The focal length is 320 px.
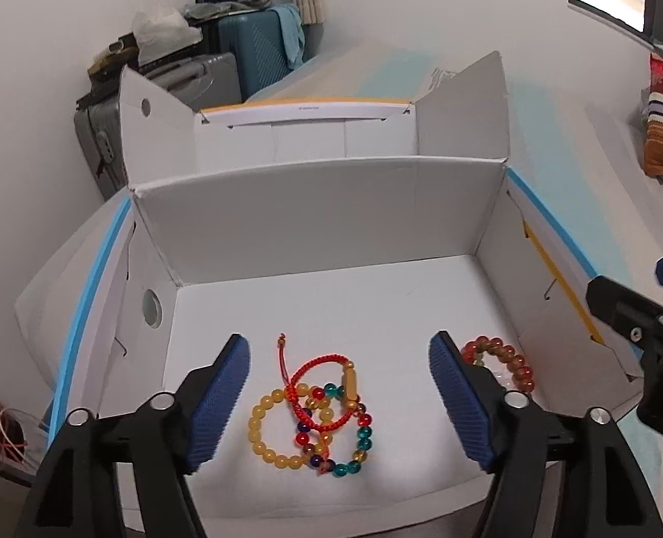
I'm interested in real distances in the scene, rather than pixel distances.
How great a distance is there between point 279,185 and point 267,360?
14.4cm

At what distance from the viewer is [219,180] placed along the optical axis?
0.229 m

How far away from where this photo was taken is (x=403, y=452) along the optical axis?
20.0 cm

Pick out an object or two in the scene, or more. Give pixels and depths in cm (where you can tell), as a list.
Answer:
- red-brown bead bracelet (500,361)
- open white cardboard box (320,213): 26.8 cm
- yellow bead bracelet (264,431)
- multicoloured bead bracelet (359,438)
- red cord bracelet (320,377)

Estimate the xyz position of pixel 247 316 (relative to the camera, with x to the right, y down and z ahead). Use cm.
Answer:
(-7.8, 4.4, 28.3)

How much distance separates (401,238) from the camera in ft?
0.987

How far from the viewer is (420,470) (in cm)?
19.0

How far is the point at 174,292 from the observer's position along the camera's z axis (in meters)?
0.291

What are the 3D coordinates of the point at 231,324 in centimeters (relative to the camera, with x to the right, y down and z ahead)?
(-9.2, 5.1, 27.7)

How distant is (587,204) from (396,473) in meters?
0.548

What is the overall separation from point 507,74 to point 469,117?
38.18 inches

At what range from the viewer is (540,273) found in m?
0.223

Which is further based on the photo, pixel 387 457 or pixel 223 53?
pixel 223 53

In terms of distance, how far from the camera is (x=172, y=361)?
0.248 metres

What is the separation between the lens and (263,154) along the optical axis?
1.427ft

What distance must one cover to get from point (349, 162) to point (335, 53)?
1036mm

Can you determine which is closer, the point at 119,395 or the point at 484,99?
the point at 119,395

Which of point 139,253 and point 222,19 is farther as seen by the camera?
point 222,19
